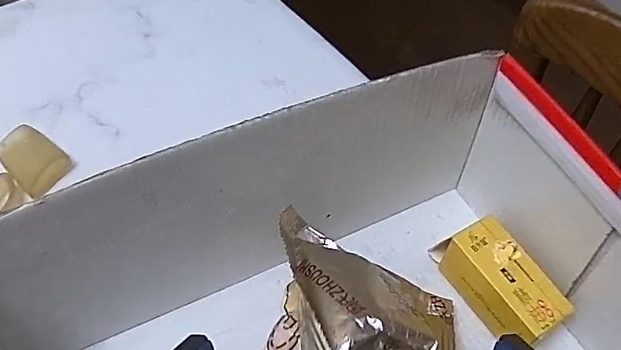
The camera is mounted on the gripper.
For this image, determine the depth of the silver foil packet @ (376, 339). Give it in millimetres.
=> 235
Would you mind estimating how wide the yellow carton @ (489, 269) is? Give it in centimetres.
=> 4.1
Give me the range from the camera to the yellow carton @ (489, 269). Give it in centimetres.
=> 30.7
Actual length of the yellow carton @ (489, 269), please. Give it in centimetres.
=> 7.0
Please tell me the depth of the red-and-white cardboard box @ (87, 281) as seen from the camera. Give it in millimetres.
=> 251
